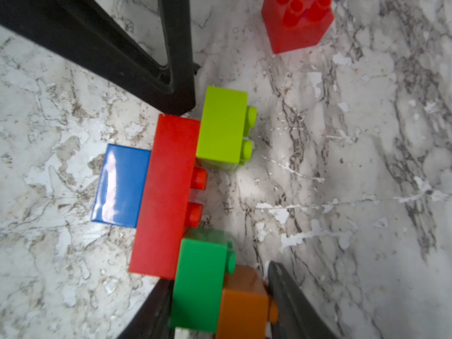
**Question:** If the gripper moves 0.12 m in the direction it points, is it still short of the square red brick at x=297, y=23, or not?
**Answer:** No.

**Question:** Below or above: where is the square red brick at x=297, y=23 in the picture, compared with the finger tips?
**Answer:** Above.

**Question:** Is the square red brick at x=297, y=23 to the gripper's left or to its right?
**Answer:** right

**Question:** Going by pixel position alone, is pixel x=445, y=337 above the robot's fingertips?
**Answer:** No.

